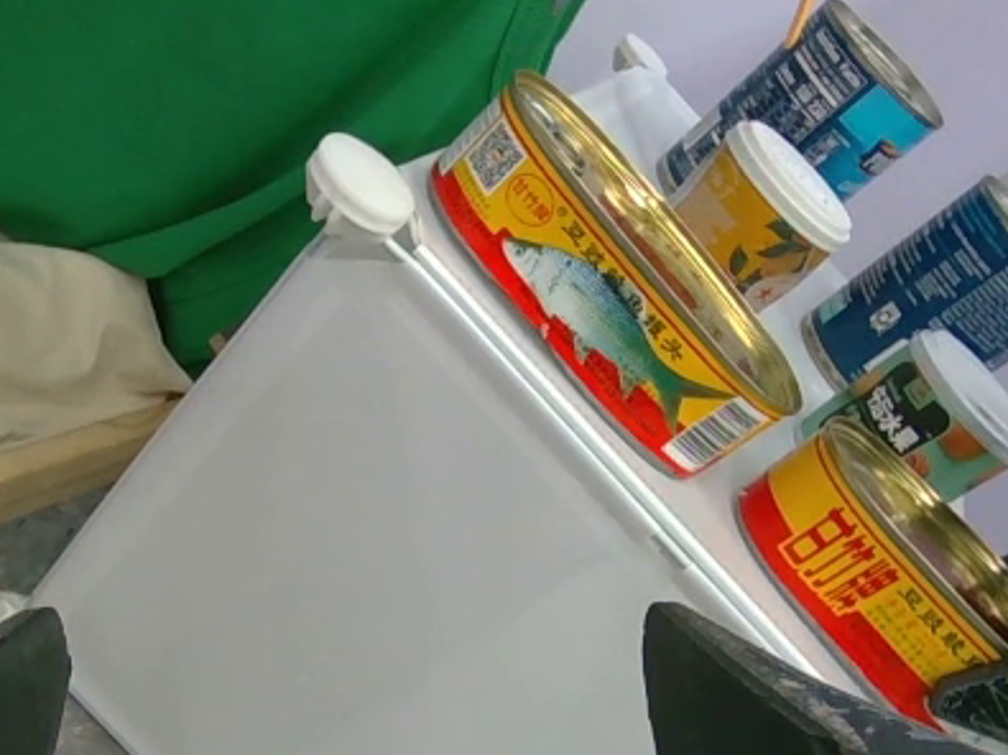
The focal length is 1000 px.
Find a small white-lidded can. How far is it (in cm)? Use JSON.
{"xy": [930, 399], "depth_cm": 40.4}
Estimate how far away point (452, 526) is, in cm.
34.9
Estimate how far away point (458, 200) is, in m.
0.328
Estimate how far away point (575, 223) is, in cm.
30.9
